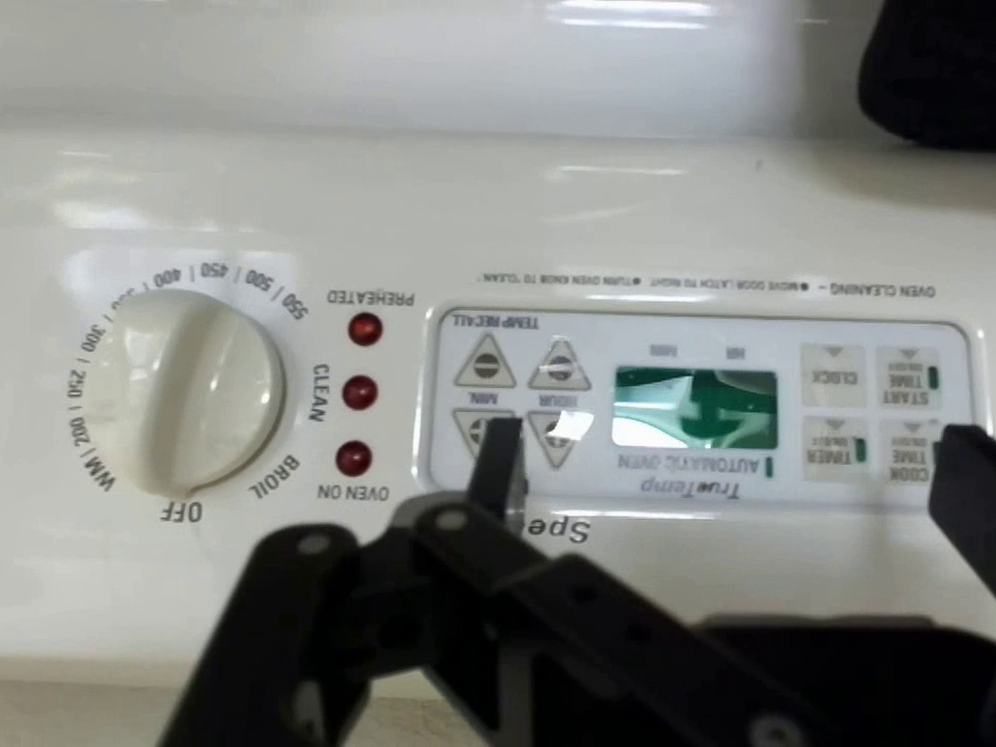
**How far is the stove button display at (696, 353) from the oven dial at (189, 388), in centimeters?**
13 centimeters

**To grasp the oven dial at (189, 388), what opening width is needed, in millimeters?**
50 millimeters

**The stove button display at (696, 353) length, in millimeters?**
150 millimeters

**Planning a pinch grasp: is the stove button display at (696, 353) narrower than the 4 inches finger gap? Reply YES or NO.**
YES

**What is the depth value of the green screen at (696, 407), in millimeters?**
206 millimeters

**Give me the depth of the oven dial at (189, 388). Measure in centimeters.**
19 centimeters

